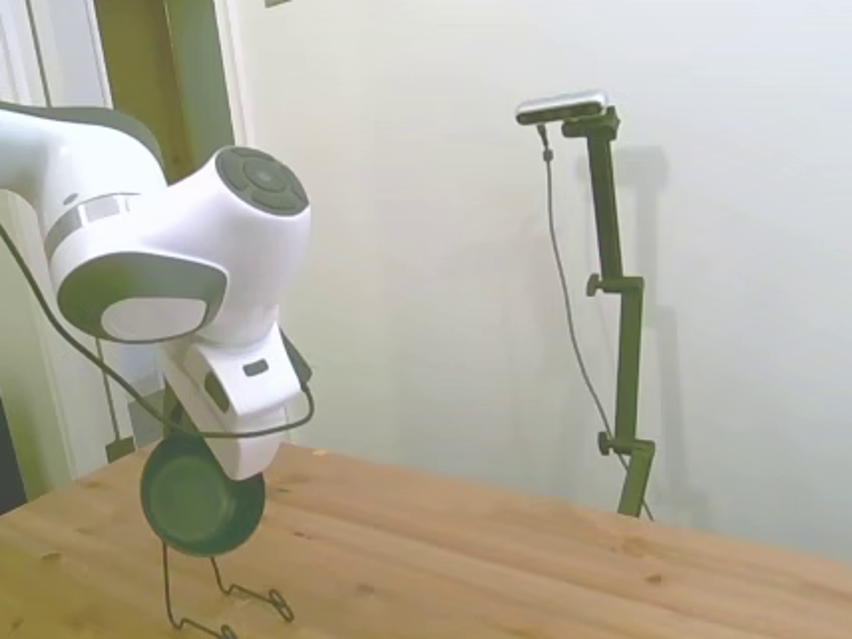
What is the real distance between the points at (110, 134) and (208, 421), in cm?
24.6
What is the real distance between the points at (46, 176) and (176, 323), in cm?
13.7
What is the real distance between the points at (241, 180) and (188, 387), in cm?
22.7
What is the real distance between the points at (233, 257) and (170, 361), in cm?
19.4
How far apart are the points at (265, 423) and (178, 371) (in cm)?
10.6
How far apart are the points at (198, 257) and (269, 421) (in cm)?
16.7
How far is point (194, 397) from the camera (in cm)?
67.1
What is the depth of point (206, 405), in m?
0.658
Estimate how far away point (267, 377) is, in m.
0.612
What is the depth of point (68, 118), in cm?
55.3
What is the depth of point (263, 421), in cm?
62.3
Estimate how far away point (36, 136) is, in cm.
53.9
